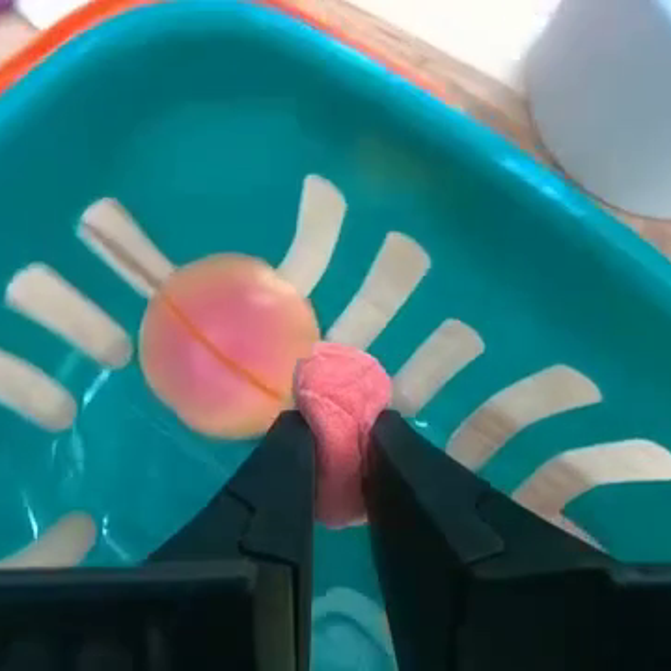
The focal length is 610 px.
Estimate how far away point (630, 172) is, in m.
0.20
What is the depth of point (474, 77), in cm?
22.8
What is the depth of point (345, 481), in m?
0.10
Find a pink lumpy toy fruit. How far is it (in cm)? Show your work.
Position in the image: (343, 383)
Endpoints: (342, 345), (342, 526)
Span in the image = 526 - 345 = 181 px
True span ≈ 3.4 cm
Distance = focal length * true span / span in the image = 610 * 3.4 / 181 = 11.5 cm
